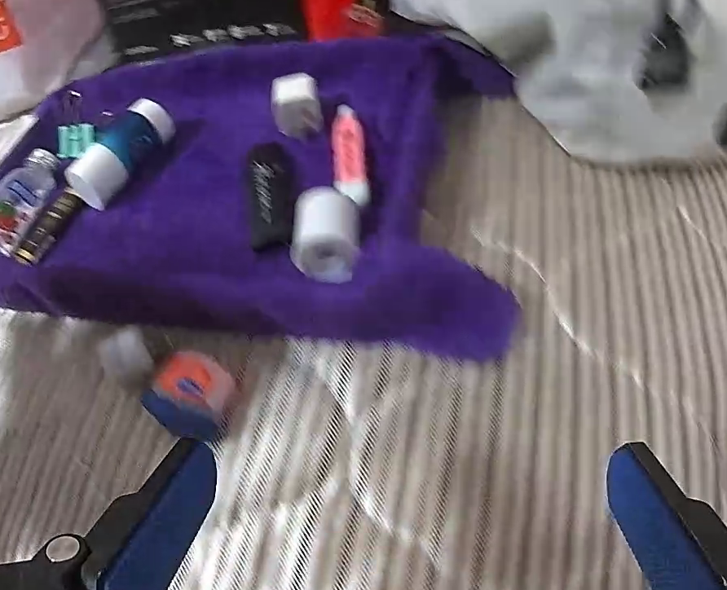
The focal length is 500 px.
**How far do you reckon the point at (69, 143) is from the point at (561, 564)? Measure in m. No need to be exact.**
approximately 0.42 metres

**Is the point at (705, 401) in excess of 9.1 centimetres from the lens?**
yep

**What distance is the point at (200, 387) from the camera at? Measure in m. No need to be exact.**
approximately 0.20 metres

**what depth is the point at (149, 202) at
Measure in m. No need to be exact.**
approximately 0.29 metres

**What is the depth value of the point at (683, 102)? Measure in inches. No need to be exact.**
approximately 8 inches

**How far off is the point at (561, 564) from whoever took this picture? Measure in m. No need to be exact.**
approximately 0.15 metres

